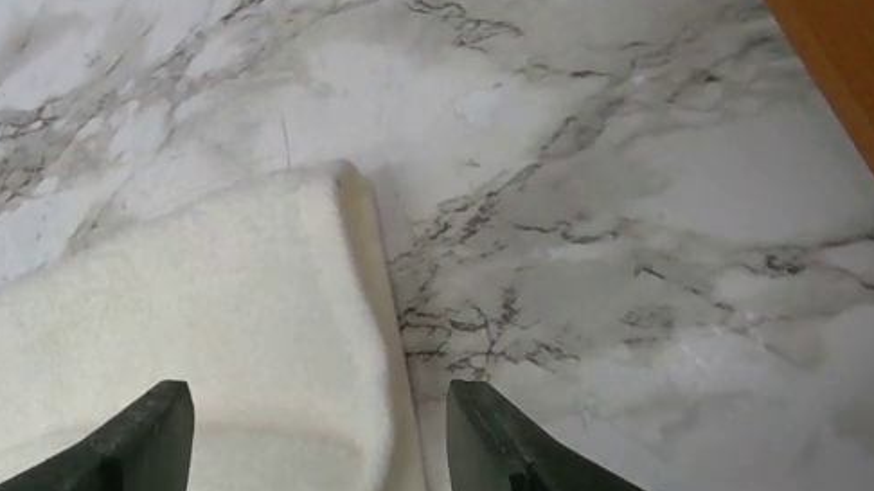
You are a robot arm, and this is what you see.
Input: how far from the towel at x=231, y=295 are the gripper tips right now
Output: roughly 12.6 centimeters
